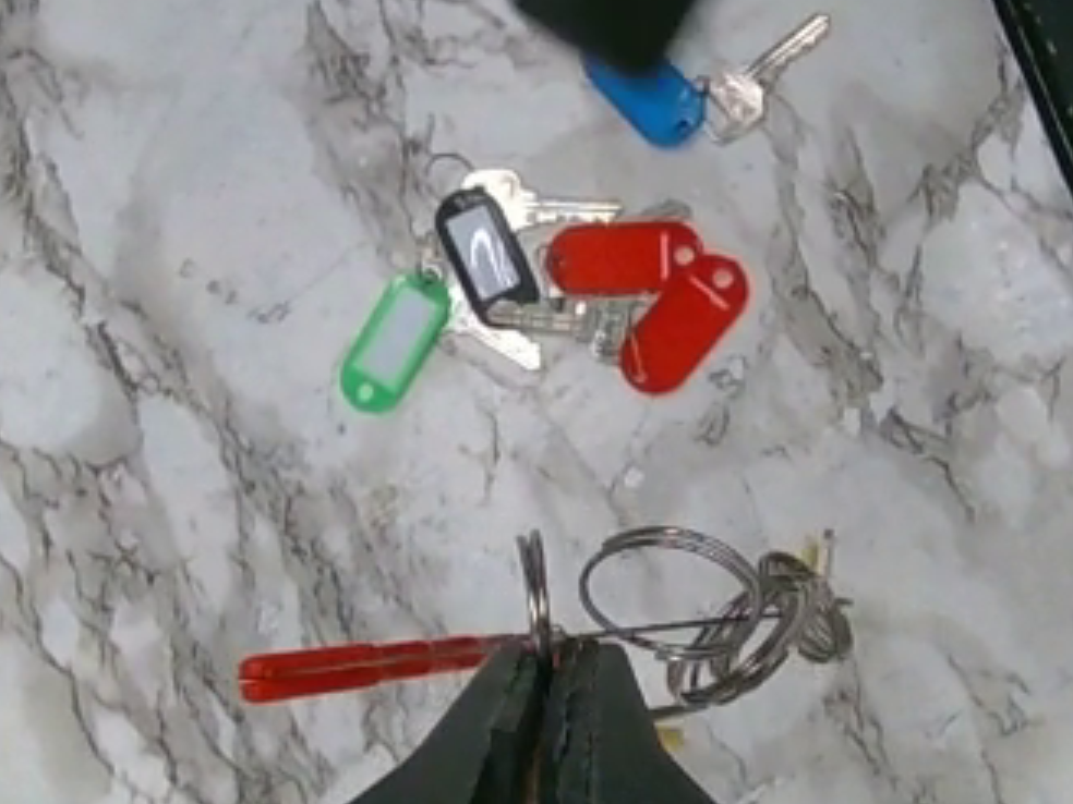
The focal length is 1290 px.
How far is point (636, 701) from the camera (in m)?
0.124
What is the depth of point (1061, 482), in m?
0.369
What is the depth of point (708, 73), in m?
0.404
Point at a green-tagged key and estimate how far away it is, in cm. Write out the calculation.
Pixel: (413, 315)
Opposite edges: (356, 407), (433, 278)
Size in pixels = sqrt((433 - 356)^2 + (407 - 278)^2) = 150 px
True size ≈ 4.8 cm
Depth = focal length * true size / size in pixels = 1290 * 4.8 / 150 = 41.3 cm
